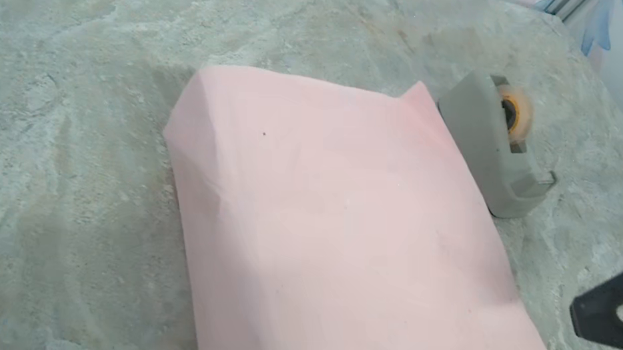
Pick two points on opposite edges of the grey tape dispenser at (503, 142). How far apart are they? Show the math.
Actual span ≈ 12.0 cm
Edges: (468, 74), (536, 207)
Span in pixels = sqrt((536 - 468)^2 + (207 - 74)^2) = 149 px
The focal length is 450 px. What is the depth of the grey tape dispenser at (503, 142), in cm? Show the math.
Distance from the camera = focal length * actual span / span in pixels = 450 * 12.0 / 149 = 36.2 cm
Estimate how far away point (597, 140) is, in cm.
54.8
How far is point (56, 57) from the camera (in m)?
0.265
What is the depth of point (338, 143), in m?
0.231
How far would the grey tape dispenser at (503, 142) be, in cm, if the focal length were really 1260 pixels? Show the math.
Distance from the camera = focal length * actual span / span in pixels = 1260 * 12.0 / 149 = 101.5 cm
